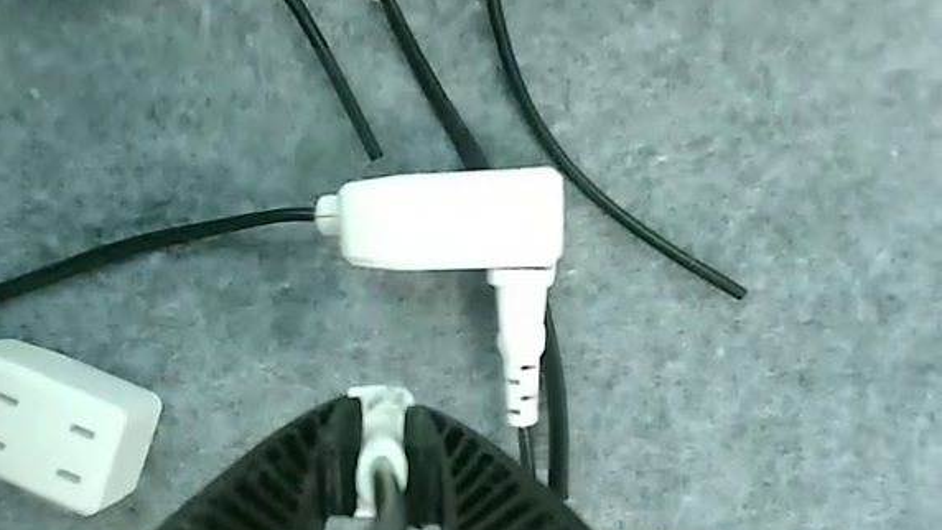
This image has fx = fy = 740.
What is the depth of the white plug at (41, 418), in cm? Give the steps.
Real span ≈ 3.3 cm
Opposite edges: (14, 485), (67, 357)
Span in pixels = √((67 - 14)² + (485 - 357)²) = 139 px
Distance from the camera = focal length · real span / span in pixels = 740 · 3.3 / 139 = 17.6 cm
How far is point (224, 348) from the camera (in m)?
0.194
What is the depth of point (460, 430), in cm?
12.2
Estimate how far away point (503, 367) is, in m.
0.171
